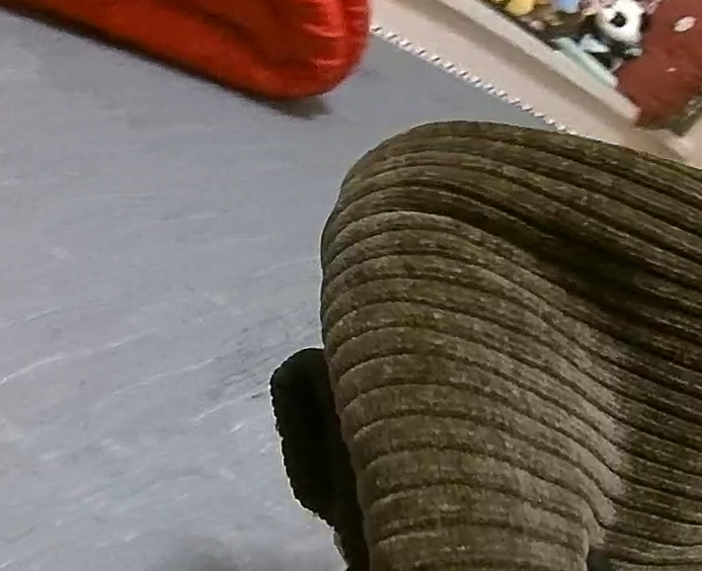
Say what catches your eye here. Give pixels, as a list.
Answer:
- pants (603,363)

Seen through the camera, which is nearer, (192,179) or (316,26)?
(192,179)

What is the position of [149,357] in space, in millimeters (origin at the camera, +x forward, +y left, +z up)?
(403, 115, -37)

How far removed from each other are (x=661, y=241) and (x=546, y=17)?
1569 millimetres

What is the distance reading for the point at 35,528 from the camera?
282 millimetres

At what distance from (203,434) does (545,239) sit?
284mm

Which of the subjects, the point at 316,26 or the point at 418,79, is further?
the point at 418,79

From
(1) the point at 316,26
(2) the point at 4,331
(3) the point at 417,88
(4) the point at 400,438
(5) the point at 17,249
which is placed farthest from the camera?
(3) the point at 417,88

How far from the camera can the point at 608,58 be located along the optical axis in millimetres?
1601

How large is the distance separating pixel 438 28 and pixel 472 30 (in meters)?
0.07

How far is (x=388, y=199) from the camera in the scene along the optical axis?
0.13m

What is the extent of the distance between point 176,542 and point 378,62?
99.1 cm

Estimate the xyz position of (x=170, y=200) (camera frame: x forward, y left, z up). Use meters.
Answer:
(0.542, 0.137, 0.066)

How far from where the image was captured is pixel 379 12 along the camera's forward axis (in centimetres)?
131.1

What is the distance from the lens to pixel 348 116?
0.90 meters

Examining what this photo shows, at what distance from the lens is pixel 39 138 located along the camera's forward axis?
20.36 inches

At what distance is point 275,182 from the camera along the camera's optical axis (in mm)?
655

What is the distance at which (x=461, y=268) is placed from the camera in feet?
0.42
